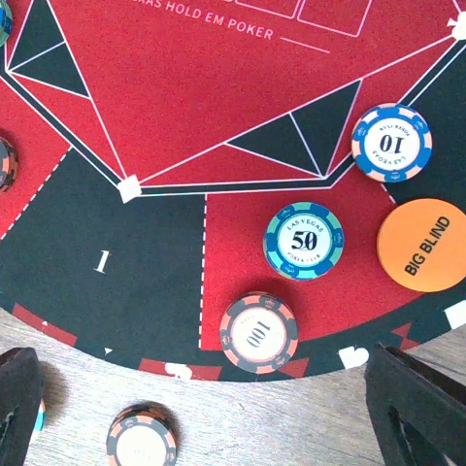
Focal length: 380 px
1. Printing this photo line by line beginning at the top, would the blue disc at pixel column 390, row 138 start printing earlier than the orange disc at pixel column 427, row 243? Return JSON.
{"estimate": "yes"}
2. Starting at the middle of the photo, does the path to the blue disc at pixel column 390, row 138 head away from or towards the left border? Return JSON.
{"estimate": "away from"}
